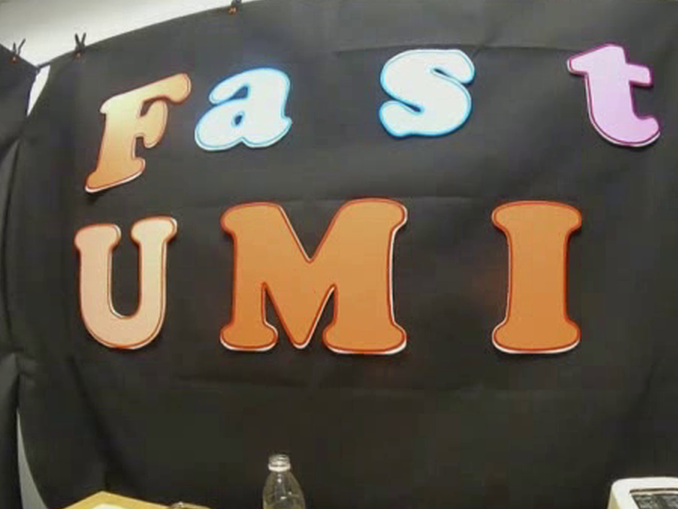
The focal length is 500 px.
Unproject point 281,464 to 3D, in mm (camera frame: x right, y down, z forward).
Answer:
(-95, 338, 639)

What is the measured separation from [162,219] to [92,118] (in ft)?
1.520

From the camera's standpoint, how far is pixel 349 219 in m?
0.939

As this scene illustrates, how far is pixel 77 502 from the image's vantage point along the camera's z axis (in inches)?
33.67

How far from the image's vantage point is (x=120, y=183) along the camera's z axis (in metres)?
1.055

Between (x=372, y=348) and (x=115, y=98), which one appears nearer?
(x=372, y=348)

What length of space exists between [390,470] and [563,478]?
34.1cm

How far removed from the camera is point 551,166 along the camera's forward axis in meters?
0.872

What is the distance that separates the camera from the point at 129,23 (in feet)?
4.329

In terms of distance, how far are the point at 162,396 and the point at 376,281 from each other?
21.37 inches

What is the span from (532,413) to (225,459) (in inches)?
24.98

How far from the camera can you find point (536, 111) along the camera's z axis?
0.901 m

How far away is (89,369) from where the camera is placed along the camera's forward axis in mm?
1011

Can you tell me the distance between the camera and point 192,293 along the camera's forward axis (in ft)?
3.218

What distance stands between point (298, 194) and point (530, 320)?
1.755 feet

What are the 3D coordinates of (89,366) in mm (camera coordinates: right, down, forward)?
(-607, 269, 1012)

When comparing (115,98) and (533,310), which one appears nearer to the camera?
(533,310)

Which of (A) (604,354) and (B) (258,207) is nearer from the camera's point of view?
(A) (604,354)

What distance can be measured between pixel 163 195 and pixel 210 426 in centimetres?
57.1

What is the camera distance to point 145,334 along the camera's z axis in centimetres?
97.0

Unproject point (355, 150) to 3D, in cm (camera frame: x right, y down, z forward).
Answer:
(2.7, -24.1, 96.8)
